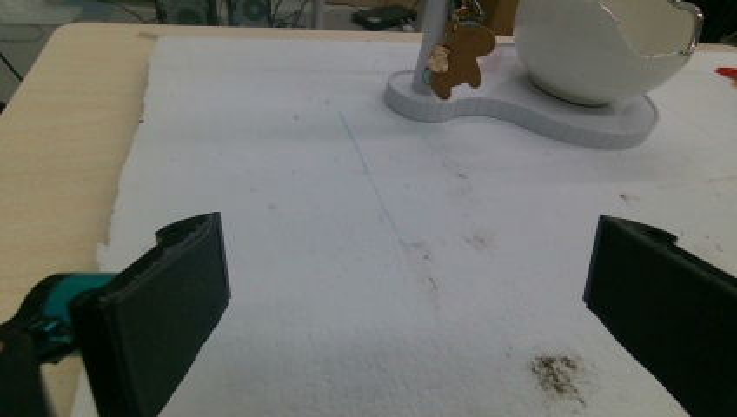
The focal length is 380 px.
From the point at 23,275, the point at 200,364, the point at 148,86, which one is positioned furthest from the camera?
the point at 148,86

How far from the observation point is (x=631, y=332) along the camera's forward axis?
80 mm

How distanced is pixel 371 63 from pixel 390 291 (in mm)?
242

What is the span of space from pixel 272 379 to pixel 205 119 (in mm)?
181

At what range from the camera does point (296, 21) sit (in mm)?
1926

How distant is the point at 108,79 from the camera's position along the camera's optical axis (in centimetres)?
30.2

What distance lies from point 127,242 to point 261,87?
0.161m

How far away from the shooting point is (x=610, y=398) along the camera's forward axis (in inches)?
6.09

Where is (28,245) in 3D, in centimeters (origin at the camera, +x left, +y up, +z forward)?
(16.9, -1.9, 18.6)

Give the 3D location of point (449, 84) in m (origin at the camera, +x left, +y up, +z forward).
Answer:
(-0.058, 0.089, 0.270)

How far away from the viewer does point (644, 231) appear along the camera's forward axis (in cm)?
8.0

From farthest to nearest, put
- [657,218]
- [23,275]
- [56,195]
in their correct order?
[657,218]
[56,195]
[23,275]

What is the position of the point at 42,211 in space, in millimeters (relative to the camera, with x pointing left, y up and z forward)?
(176, -1, 202)

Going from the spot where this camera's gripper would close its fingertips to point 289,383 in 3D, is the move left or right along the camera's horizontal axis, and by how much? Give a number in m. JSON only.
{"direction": "left", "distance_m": 0.040}

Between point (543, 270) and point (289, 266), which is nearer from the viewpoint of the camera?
point (289, 266)

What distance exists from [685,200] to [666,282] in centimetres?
25.6

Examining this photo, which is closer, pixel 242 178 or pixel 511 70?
pixel 242 178

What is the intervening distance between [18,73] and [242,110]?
1718 millimetres

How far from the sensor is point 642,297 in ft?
0.252

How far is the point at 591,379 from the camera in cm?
16.0

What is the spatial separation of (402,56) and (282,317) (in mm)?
294

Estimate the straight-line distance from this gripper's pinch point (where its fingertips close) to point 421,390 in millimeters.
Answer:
73

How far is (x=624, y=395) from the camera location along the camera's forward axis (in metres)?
0.157

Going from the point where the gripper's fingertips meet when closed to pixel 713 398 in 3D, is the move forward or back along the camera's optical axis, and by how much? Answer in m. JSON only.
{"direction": "back", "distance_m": 0.051}

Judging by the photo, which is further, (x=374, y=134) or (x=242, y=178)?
(x=374, y=134)

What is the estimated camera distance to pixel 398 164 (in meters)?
0.246

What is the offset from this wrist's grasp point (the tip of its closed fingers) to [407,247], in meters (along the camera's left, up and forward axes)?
(-0.011, -0.013, 0.084)
